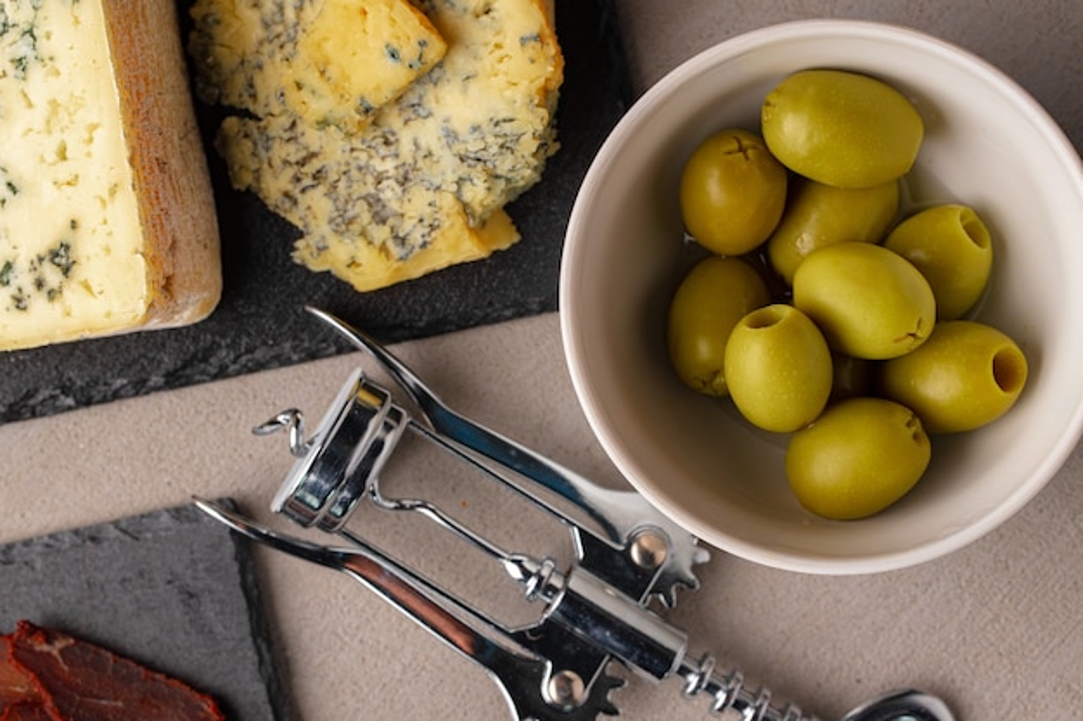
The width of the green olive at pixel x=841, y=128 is 1.9 centimetres.
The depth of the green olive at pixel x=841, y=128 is 30.3 centimetres.
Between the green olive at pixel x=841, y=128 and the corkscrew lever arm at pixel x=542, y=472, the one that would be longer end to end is the corkscrew lever arm.
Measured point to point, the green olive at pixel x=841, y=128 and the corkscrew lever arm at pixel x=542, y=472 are 9.5 centimetres apart.
